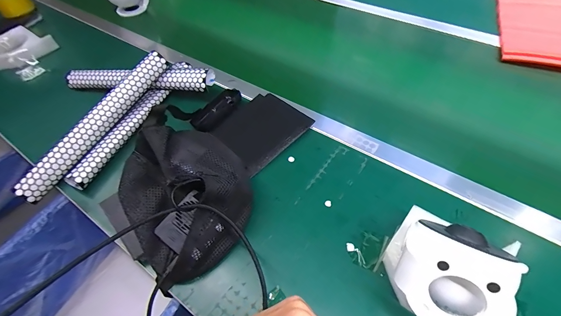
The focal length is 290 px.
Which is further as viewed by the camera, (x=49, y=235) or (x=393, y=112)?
(x=393, y=112)

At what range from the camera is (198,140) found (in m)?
0.455

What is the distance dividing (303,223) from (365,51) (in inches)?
56.26

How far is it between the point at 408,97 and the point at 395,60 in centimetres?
24.4

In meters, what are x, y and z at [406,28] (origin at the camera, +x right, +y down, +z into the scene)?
(0.651, -0.670, 1.519)

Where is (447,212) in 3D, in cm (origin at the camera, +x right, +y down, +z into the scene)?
(24.8, 8.0, 43.6)

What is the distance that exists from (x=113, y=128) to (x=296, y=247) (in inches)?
15.29

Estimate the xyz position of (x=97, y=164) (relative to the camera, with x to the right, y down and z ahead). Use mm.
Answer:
(-306, 10, 490)

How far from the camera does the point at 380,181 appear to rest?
1.534 feet

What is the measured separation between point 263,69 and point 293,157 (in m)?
1.512

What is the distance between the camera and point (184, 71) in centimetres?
57.4

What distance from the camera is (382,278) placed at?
38.4 centimetres

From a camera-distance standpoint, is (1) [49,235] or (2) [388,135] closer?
(1) [49,235]

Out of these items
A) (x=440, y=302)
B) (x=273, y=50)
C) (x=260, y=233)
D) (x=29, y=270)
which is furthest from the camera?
(x=273, y=50)

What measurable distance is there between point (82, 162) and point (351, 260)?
456 mm

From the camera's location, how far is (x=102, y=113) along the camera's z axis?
51.0cm

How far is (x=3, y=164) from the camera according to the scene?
1093 mm

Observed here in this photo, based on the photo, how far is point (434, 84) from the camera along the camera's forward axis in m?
1.675

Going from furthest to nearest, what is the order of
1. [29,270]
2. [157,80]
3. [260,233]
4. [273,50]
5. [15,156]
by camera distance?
1. [273,50]
2. [15,156]
3. [29,270]
4. [157,80]
5. [260,233]

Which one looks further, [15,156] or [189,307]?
[15,156]

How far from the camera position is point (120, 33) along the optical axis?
0.836 meters

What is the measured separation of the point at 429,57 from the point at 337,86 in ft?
1.676

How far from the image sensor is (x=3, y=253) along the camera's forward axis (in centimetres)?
59.2
